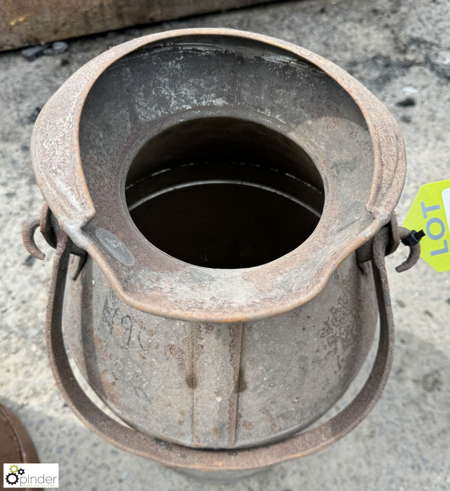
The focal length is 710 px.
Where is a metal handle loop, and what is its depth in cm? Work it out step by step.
Position in the image: (217, 456)
Opposite edges: (58, 385), (379, 394)
Apparent size = √((379 - 58)² + (394 - 385)²) = 321 px
Real size ≈ 27.4 cm
Distance from the camera = focal length × real size / apparent size = 710 × 27.4 / 321 = 60.6 cm
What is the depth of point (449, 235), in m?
0.668
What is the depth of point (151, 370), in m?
0.576
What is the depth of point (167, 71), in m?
0.594
